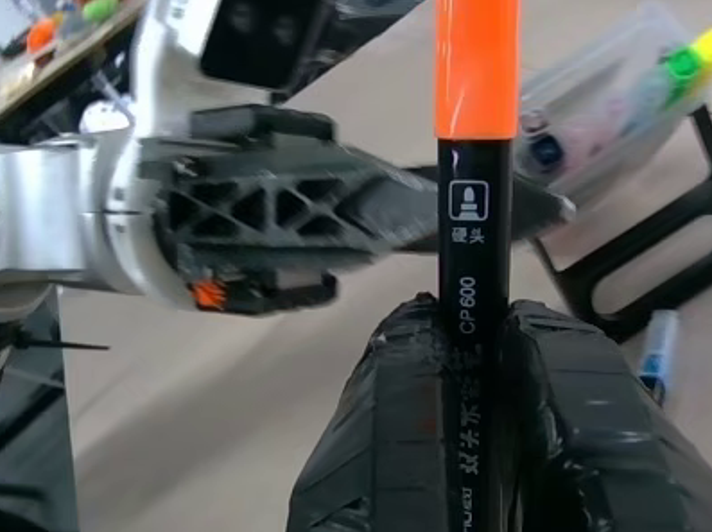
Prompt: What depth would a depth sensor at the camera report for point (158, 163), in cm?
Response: That's 20.3 centimeters.

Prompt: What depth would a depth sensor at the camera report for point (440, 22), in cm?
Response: That's 8.7 centimeters.

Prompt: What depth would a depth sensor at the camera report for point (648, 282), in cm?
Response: That's 27.6 centimeters.

